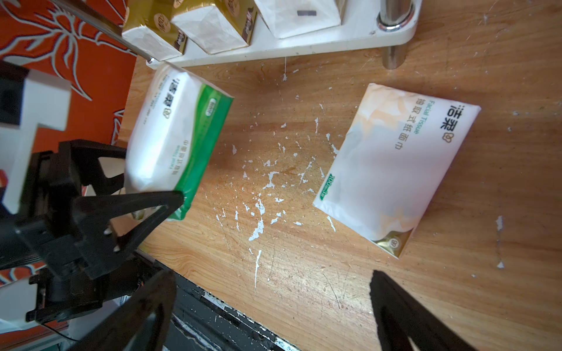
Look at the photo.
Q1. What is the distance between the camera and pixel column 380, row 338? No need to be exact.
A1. 4 inches or so.

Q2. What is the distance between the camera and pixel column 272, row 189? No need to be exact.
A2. 12 inches or so.

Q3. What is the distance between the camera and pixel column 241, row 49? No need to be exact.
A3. 11 inches or so.

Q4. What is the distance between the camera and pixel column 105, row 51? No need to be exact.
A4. 23 inches or so.

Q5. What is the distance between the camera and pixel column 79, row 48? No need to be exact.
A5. 22 inches or so.

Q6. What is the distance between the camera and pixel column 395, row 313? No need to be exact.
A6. 3 inches or so.

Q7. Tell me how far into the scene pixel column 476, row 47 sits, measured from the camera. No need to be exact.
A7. About 8 inches.

